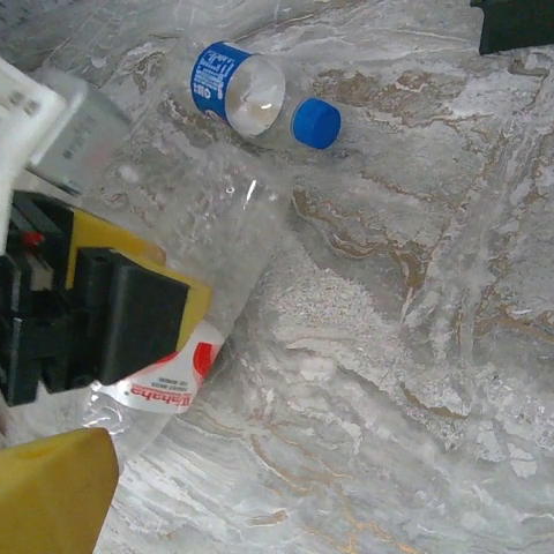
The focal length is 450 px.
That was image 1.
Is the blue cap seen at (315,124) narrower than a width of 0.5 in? No
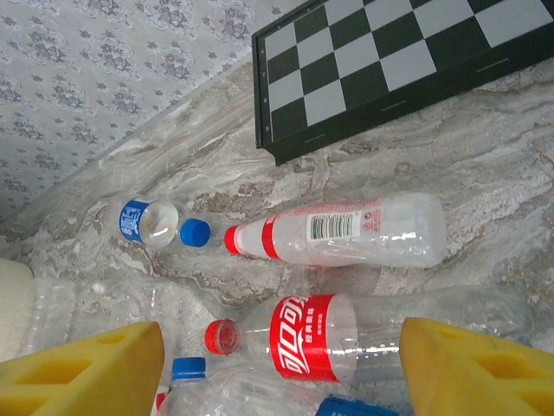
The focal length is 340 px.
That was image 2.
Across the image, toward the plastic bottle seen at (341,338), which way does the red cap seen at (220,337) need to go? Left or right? Right
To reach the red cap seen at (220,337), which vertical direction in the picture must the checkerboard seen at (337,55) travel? Down
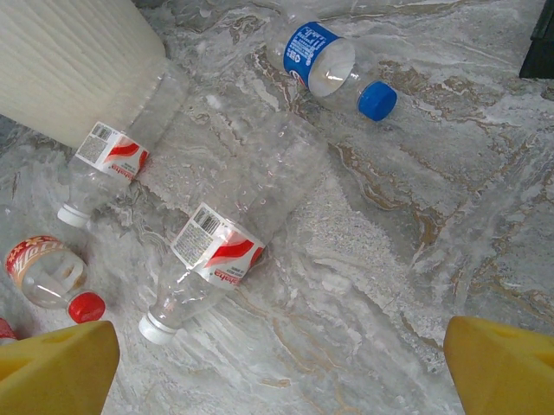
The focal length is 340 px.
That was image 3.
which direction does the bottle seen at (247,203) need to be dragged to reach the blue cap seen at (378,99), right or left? Right
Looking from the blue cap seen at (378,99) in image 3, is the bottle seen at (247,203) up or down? Down
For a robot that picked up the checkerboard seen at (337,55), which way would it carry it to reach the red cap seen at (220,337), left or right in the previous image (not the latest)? Left
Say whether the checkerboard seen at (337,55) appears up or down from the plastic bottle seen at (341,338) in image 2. Up
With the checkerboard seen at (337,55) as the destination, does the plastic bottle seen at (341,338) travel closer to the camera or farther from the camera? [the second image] Farther
